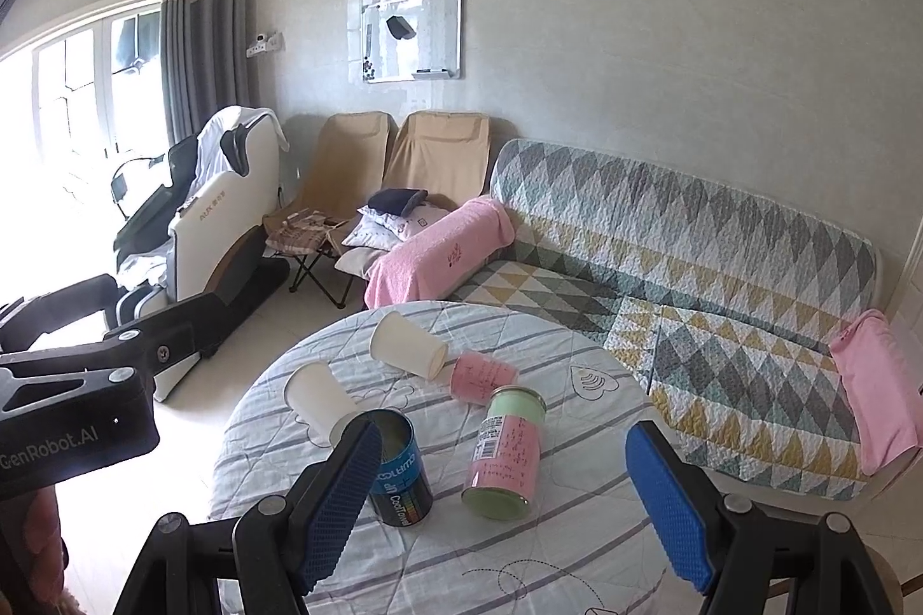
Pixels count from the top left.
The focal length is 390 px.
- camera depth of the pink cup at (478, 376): 45.0 cm.
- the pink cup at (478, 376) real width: 5.9 cm.
